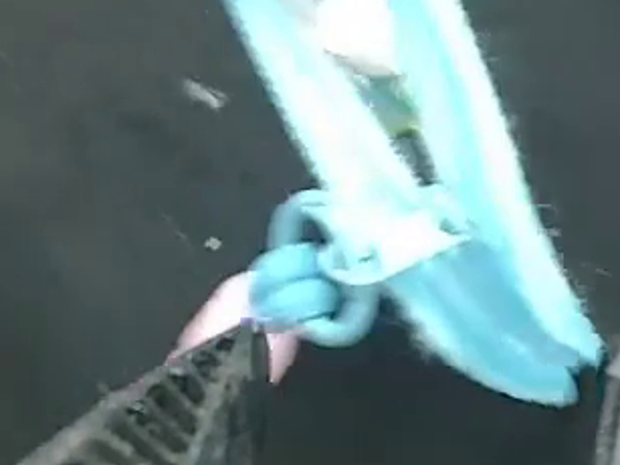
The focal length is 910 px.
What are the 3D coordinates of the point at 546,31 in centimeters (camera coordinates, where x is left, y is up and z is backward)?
(-10.1, 8.6, -38.8)

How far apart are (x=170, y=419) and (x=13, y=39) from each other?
0.863 ft

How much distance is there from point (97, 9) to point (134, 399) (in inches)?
10.55

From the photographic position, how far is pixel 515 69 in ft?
1.23

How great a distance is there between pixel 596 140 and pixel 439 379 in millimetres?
127

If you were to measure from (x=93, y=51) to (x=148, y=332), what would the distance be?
0.381ft

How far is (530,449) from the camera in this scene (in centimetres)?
29.3

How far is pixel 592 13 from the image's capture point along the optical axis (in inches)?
15.63

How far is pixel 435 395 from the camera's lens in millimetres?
297

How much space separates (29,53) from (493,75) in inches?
7.18

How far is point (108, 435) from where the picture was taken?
0.11 metres

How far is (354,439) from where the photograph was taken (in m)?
0.29

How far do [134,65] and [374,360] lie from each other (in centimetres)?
14.3

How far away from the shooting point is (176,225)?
31.2cm

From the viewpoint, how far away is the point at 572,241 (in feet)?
1.10

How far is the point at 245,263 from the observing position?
0.31 meters

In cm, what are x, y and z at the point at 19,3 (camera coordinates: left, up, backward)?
(11.2, 8.8, -35.0)

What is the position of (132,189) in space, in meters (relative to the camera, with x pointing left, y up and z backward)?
(0.061, 0.015, -0.317)
